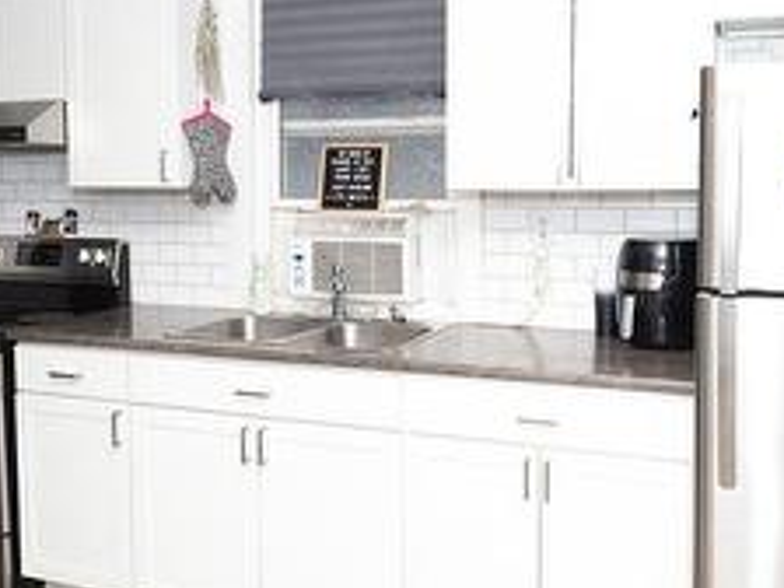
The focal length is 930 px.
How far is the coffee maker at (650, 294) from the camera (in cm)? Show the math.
Endpoints: (655, 238), (655, 350)
True size: about 31.3 cm
Apparent size = 350 - 238 = 112 px
Depth = focal length * true size / apparent size = 930 * 31.3 / 112 = 259.9 cm
